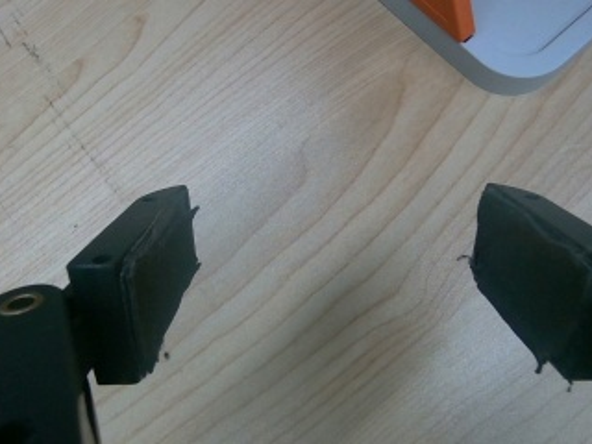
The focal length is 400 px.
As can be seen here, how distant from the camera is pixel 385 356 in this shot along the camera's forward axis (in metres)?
0.139

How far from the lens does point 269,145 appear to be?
0.527 ft

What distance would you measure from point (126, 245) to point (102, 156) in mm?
107

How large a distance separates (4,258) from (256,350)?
10.7 centimetres

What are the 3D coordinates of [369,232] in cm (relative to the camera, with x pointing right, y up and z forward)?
(2.7, -0.4, 14.9)

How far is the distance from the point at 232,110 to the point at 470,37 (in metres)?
0.097

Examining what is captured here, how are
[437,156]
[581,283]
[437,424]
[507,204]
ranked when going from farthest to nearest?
[437,156] → [437,424] → [507,204] → [581,283]

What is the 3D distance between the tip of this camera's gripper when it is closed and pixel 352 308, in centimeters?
5.2

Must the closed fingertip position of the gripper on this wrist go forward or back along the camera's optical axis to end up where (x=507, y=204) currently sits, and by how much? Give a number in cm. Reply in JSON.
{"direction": "back", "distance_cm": 1.7}

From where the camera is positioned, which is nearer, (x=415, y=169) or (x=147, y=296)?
(x=147, y=296)

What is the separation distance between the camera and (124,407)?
0.472 ft

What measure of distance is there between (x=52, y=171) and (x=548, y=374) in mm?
203

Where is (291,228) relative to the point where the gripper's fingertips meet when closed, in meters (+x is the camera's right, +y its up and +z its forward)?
(-0.009, -0.007, 0.045)

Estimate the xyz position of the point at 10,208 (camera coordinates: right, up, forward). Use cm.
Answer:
(-11.6, 0.6, 16.6)

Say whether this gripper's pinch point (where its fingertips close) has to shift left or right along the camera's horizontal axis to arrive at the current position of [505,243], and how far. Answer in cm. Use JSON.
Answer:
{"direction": "right", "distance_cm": 4.1}

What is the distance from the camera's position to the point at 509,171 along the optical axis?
0.149 metres

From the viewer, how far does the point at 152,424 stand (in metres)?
0.142

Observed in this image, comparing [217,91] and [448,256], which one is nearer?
[448,256]

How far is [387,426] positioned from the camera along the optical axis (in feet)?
0.440

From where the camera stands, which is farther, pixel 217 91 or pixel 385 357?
pixel 217 91

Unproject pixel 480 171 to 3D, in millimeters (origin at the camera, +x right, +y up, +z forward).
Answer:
(70, 19, 150)

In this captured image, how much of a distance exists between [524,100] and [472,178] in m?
0.039

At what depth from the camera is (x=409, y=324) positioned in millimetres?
141

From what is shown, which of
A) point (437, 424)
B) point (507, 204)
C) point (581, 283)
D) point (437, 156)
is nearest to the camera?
point (581, 283)

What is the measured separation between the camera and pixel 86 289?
71mm

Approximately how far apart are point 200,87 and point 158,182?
4.4 centimetres

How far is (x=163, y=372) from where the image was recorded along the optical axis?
0.145m
